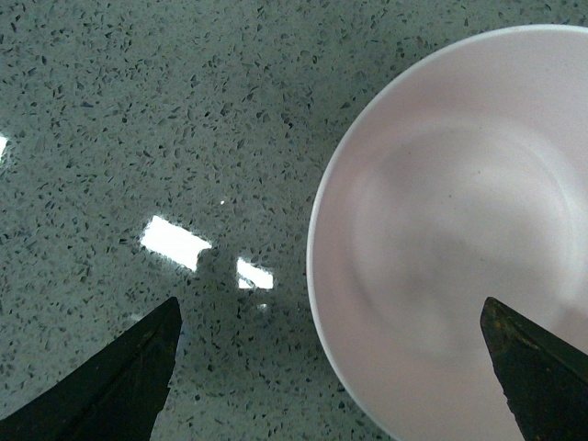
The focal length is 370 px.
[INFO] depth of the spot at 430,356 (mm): 133
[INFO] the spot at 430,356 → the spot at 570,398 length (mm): 63
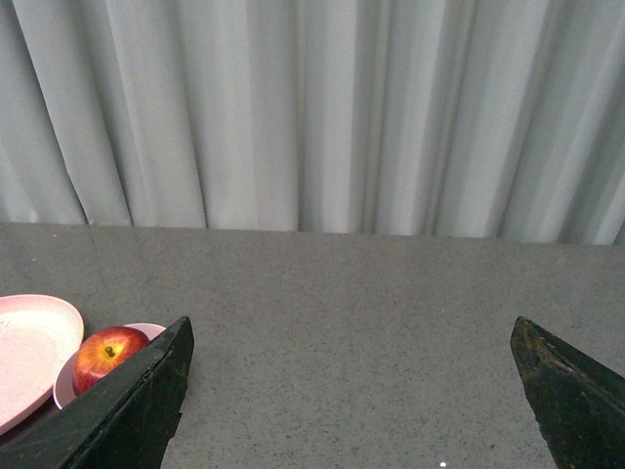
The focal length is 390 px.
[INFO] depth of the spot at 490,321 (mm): 517
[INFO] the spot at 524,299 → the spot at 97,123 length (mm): 720
